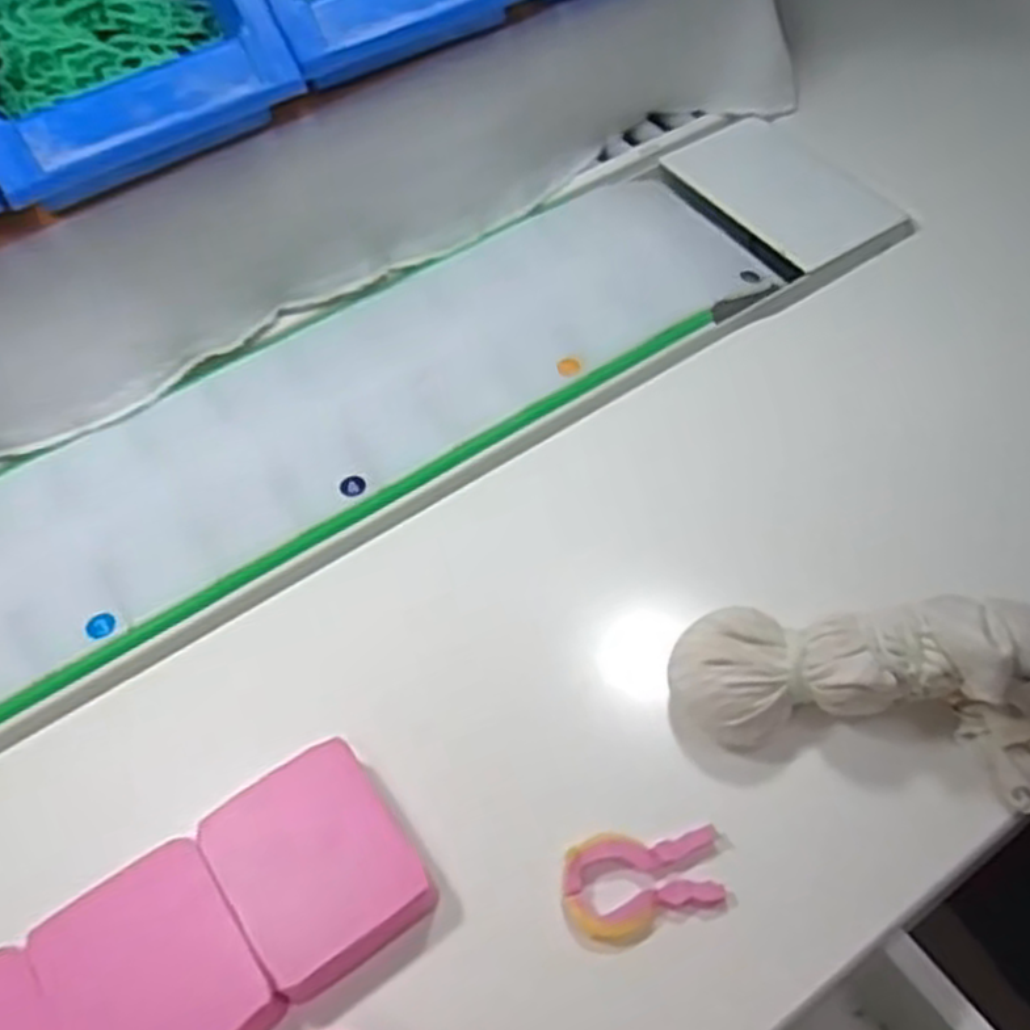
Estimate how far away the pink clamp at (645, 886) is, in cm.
36.2
